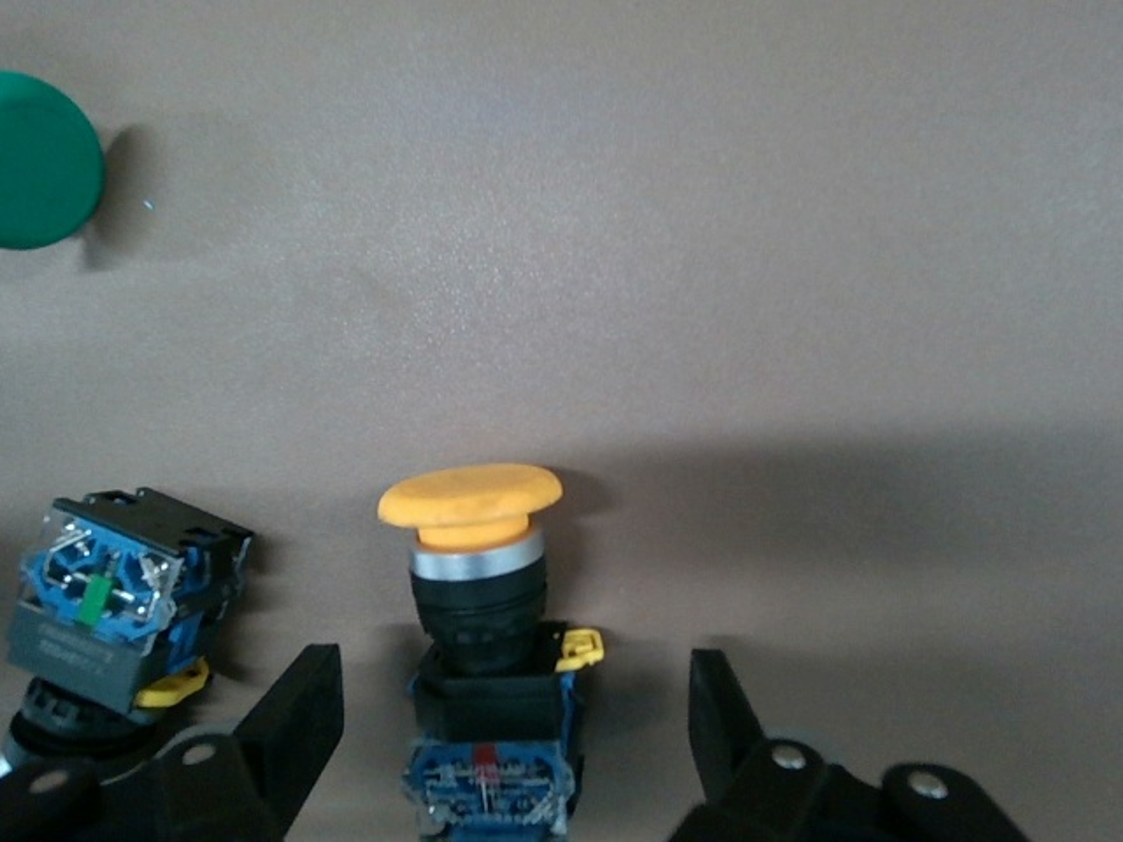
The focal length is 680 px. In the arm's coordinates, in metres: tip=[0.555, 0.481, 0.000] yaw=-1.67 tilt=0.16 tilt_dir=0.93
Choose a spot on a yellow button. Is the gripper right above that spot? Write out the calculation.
Yellow button: pixel (472, 599)
Where the gripper would land: (521, 670)
Gap right in the picture ≈ -0.004 m
Gap up in the picture ≈ 0.025 m
Picture right, in the arm's axes = (cos(yaw), sin(yaw)) = (cos(-1.67), sin(-1.67)) = (-0.099, -0.995)
Picture up, in the arm's axes = (-sin(yaw), cos(yaw)) = (0.995, -0.099)
Move = gap right * picture right + gap up * picture up = -0.004 * (-0.099, -0.995) + 0.025 * (0.995, -0.099) = (0.025, 0.002) m
Goal = tip + move = (0.555, 0.481) + (0.025, 0.002) = (0.580, 0.483) m
Length of the move = sqrt(0.025^2 + 0.002^2) = 0.025 m
Lined up (within 0.02 m)? 0.025 >= 0.02, so no
